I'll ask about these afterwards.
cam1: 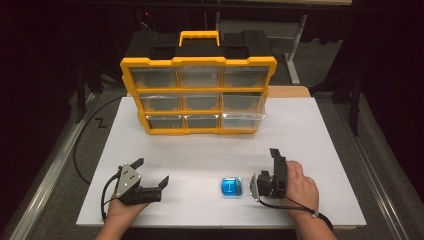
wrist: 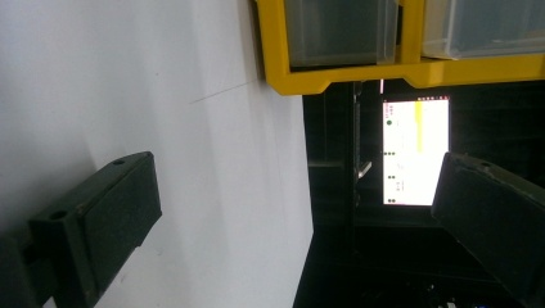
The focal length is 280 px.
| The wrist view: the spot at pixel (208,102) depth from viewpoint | 16 centimeters |
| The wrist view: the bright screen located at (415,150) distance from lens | 158 centimeters |
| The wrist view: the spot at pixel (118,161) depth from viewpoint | 8 centimeters |
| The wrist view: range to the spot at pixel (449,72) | 19 centimeters |
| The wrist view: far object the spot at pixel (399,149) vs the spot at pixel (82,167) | the spot at pixel (399,149) |
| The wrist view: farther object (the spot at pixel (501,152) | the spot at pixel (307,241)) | the spot at pixel (501,152) |
